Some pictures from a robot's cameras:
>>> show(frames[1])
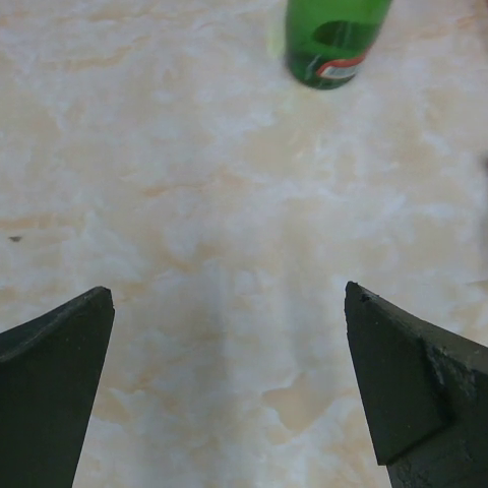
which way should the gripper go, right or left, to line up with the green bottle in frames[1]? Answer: right
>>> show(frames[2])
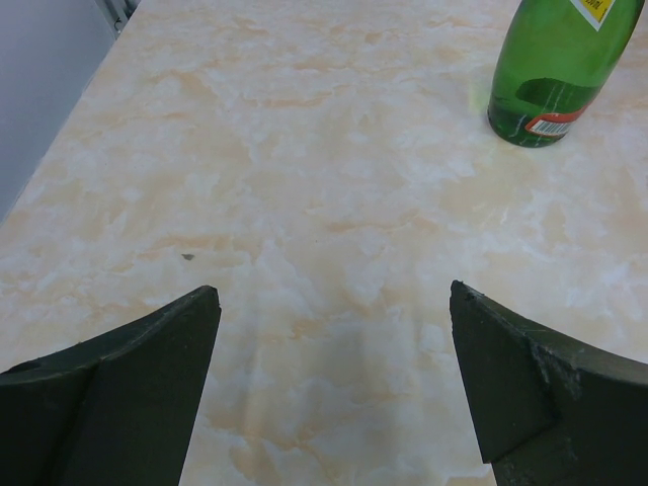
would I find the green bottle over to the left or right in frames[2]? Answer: right
